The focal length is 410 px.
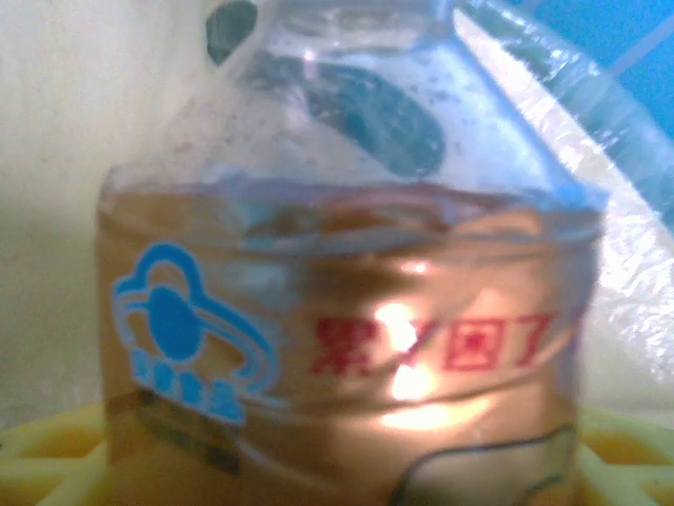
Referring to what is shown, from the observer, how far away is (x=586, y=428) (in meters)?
0.070

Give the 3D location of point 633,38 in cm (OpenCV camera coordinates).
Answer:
(9.8, -7.1, 13.4)

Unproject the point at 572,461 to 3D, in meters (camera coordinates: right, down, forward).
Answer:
(0.036, 0.032, 0.061)

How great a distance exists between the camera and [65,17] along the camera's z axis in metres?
0.101

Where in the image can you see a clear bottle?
[348, 348]

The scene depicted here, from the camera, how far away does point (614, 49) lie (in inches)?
5.43

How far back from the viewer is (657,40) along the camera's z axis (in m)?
0.132

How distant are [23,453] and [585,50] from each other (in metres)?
0.185

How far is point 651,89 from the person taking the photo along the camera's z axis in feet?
0.465

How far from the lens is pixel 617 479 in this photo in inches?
2.18

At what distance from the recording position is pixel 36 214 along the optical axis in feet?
0.495

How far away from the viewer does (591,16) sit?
0.134m
